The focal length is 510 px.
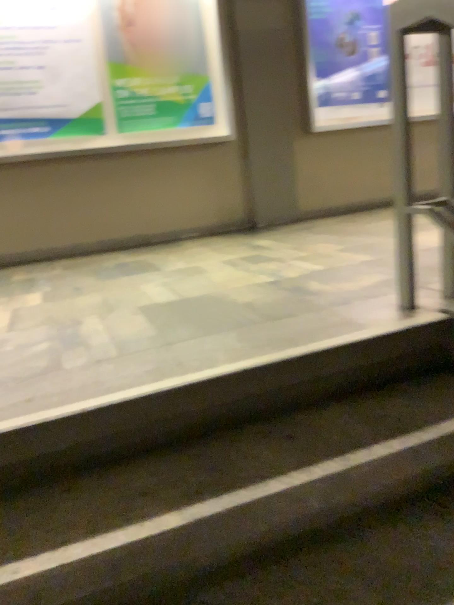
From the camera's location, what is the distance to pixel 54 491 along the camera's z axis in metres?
1.13

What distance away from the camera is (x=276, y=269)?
8.18 ft

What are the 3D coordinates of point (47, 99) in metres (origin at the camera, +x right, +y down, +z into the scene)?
(-1.34, -1.48, 3.82)

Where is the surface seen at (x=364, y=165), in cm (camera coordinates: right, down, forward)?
(129, -122, 475)

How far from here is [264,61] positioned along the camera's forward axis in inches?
169

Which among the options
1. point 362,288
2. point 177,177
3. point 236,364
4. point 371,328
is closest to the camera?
point 236,364

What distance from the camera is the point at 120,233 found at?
13.8 feet

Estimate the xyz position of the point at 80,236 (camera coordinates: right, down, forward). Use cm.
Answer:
(-118, -48, 411)

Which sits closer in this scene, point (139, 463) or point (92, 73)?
point (139, 463)

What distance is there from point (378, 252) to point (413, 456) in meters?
1.61

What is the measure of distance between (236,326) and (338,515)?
26.2 inches

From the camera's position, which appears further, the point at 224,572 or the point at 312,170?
the point at 312,170

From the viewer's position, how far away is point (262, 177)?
14.7ft

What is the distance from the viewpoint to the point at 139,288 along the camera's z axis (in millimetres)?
2412

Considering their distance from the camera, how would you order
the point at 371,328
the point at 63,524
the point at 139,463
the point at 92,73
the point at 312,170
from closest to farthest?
1. the point at 63,524
2. the point at 139,463
3. the point at 371,328
4. the point at 92,73
5. the point at 312,170

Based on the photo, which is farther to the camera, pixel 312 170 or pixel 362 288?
pixel 312 170

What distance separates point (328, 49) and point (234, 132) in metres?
1.16

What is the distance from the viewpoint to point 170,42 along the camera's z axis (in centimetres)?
404

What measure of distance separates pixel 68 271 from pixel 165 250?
0.74 m

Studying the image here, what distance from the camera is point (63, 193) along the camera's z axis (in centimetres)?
402

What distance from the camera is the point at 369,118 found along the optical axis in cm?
473

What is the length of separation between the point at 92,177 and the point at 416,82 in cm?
295

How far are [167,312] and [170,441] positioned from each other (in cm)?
72
